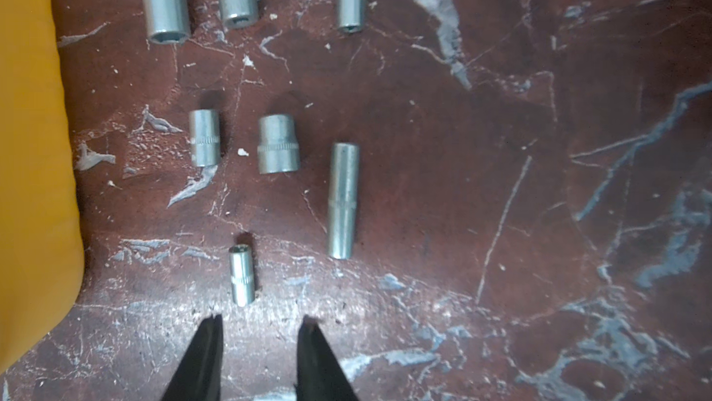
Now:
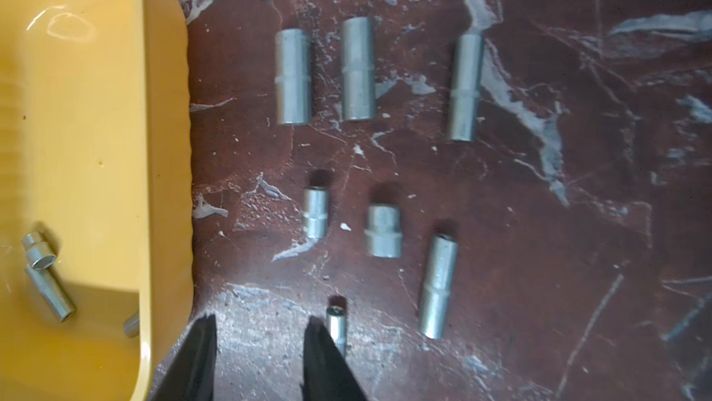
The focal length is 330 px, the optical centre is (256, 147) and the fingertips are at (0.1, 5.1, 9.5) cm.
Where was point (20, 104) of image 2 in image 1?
out of view
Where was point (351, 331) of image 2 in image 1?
[260, 270]
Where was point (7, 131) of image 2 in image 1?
out of view
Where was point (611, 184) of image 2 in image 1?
[512, 56]
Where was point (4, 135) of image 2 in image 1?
out of view
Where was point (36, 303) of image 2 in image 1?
out of view
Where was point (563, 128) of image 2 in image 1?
[458, 1]
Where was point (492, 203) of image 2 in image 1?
[392, 98]
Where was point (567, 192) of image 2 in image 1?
[468, 73]
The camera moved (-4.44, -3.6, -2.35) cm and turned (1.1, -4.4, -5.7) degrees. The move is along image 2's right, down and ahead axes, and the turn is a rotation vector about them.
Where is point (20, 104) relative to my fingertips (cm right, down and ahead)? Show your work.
Match in image 1: out of view, so can't triangulate
Estimated depth ≈ 24.5 cm
Right of the camera ≈ -17.6 cm
Down from the camera ≈ -2.9 cm
Offset = (right, down, depth) - fingertips = (-17.6, -2.9, 24.5) - (0.1, 5.1, 9.5) = (-17.7, -8.0, 15.0) cm
Would the fingertips close on that exact spot? no
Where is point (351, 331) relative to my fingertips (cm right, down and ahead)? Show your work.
Match in image 1: (260, 270)
Lens distortion: small
Without the rotation = (260, 270) rotated by (-1.1, 4.4, 5.7) degrees = (273, 279)
Shift in x = 273 - 351 = -78 px
Pixels from centre = 273 - 256 = 17 px
Depth = (focal length · move right - pixels from centre · move ahead) / shift = (330 · (-4.44) - 17 · (-2.35)) / (-78) = (-1465.2 - (-39.95)) / (-78) = -1425.25 / (-78) = 18.3 cm
Right of the camera ≈ 5.3 cm
Down from the camera ≈ 9.6 cm
Offset = (right, down, depth) - fingertips = (5.3, 9.6, 18.3) - (0.1, 5.1, 9.5) = (5.2, 4.5, 8.8) cm
Would the fingertips close on that exact spot? no
